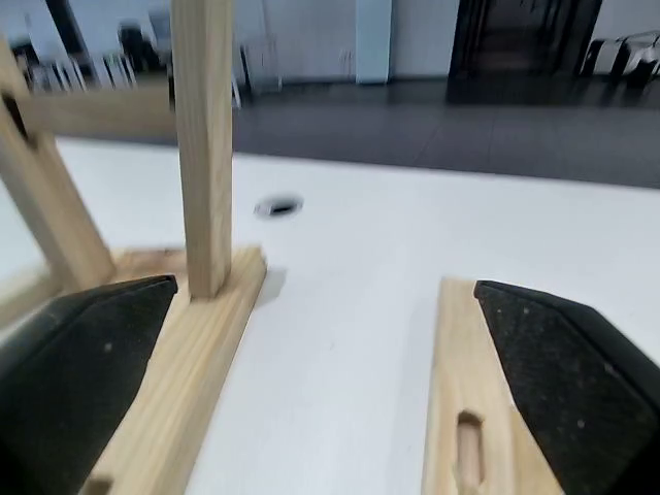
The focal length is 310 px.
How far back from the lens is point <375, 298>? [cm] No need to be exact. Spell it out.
Twenty-three centimetres.

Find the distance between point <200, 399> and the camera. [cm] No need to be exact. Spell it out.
Seventeen centimetres.

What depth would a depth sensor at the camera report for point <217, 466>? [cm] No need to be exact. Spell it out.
Fifteen centimetres.

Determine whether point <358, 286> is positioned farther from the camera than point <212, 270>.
Yes.

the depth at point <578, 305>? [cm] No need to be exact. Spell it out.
Seven centimetres.

